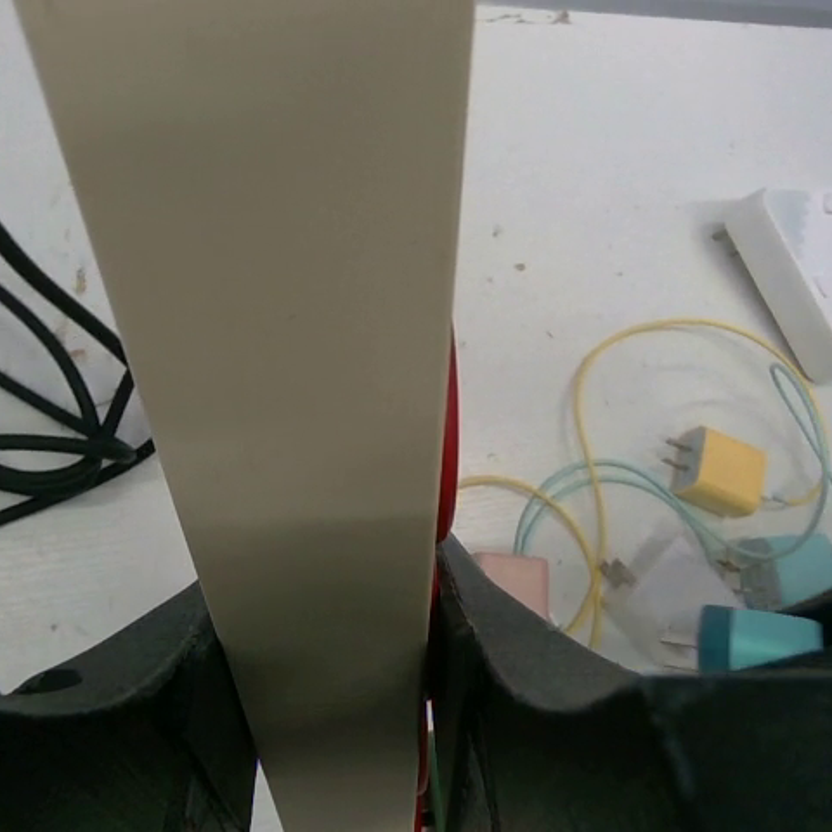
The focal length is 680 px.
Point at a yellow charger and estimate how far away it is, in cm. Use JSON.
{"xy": [720, 468], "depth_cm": 38.7}
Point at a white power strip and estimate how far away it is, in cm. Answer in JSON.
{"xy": [819, 278], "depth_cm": 42.8}
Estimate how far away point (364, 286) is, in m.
0.063
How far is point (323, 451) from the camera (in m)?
0.074
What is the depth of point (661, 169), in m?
0.475
